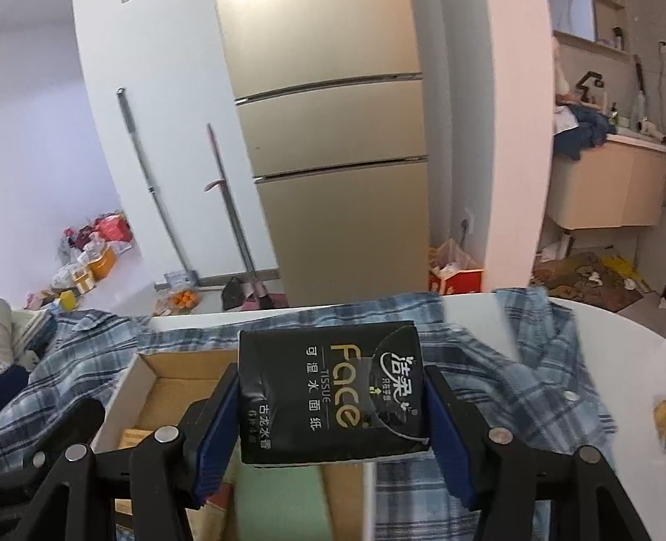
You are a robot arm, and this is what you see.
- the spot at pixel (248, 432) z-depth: 9.4cm.
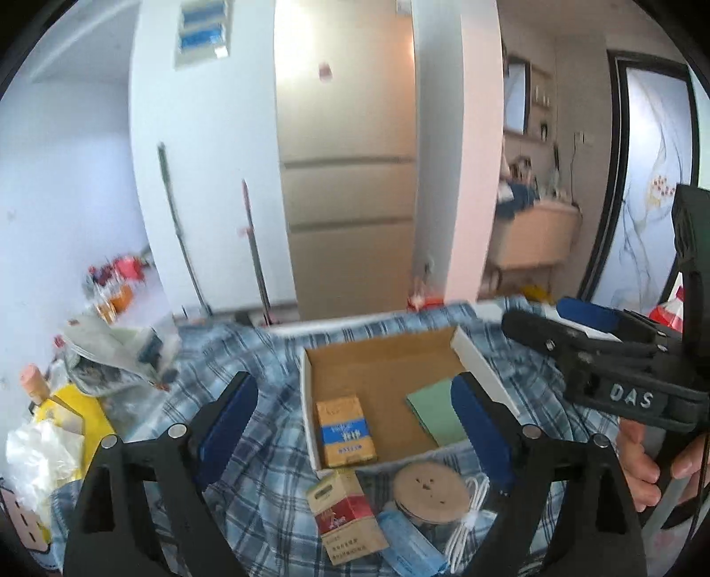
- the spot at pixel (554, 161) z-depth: 149.5cm.
